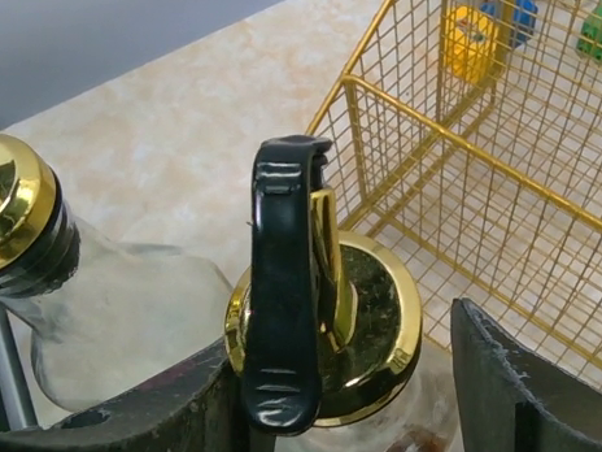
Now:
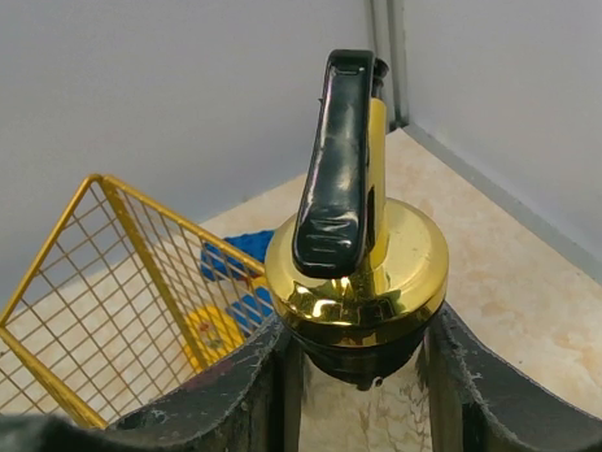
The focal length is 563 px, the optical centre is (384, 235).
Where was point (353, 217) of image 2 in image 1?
moved
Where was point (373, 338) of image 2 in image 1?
moved
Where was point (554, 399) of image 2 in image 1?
on the gripper
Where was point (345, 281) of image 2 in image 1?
moved
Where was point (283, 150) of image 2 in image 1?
out of view
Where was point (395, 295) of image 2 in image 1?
moved
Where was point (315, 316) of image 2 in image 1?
moved
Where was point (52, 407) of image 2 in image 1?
[312, 97]
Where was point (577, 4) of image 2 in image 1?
out of view
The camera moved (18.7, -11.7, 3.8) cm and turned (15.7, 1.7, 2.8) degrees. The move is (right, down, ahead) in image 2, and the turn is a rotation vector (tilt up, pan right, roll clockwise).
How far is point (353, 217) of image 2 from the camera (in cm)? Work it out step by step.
Same point in image 1: it moved, so can't triangulate
Depth by eye ≈ 8.5 cm
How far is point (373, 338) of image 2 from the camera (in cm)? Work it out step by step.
Same point in image 1: it moved, so can't triangulate
Depth by eye ≈ 10.6 cm
